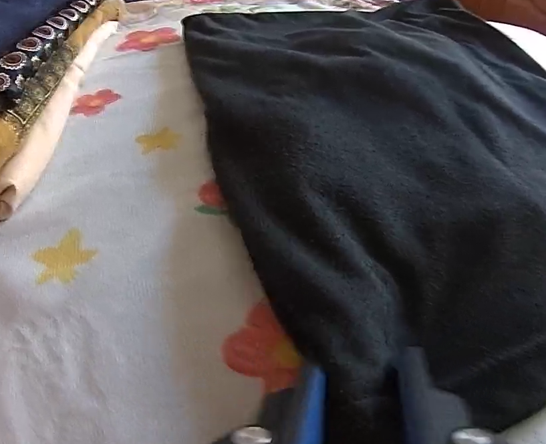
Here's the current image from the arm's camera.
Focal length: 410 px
Tell me the distance from the viewpoint to the flowered bed sheet at column 59, row 332. If it isn't there, say None.

13.2 cm.

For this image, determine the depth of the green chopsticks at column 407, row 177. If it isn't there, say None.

None

Find a black fleece garment. Give the pixel, then the depth in cm. If it isn't there, say None.

column 413, row 185, 15.5 cm

